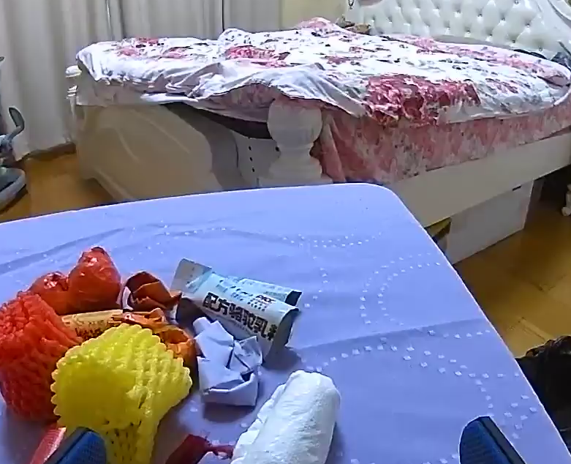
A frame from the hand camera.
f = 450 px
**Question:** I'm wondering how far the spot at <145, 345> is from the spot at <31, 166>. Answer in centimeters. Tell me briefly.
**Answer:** My estimate is 290.2 centimetres.

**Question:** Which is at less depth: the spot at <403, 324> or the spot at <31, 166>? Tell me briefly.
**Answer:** Should be the spot at <403, 324>.

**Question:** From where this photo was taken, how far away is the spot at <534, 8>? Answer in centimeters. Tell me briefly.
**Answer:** I'd estimate 193.5 centimetres.

